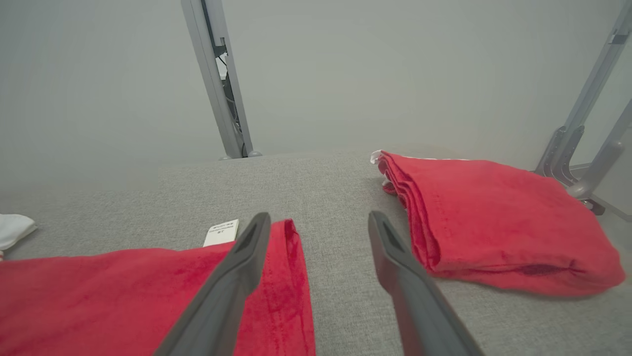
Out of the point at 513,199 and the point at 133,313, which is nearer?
the point at 133,313

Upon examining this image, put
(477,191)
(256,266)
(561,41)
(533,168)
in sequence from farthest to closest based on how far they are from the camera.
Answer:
(533,168) → (561,41) → (477,191) → (256,266)

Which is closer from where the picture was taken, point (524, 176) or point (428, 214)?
point (428, 214)

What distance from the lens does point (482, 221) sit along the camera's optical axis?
0.175 meters

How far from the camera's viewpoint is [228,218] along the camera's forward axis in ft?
0.749

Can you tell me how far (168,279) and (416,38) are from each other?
0.638 meters

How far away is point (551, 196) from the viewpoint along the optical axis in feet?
0.672

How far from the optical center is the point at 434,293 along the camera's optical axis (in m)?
0.068

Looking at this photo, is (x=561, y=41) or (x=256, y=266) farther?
(x=561, y=41)

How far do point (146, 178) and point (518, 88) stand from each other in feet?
2.761

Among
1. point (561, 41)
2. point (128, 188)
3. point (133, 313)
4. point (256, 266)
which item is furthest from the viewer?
point (561, 41)

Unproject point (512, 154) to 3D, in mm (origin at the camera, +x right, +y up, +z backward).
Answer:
(598, 129, -729)

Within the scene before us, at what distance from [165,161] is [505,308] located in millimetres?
697

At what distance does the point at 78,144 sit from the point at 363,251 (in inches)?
28.38

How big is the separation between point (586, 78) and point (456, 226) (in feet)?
2.743

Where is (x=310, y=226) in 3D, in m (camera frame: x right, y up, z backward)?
(-0.005, -0.026, -0.214)

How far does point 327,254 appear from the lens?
18.7 centimetres

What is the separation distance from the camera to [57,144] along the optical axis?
0.549 m

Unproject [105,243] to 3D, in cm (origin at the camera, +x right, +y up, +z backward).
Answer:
(-18.3, -4.0, -20.7)

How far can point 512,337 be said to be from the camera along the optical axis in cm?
14.0

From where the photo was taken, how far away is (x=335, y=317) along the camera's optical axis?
0.148 m

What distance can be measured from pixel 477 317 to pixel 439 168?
0.434ft

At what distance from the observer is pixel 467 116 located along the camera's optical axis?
2.123 ft
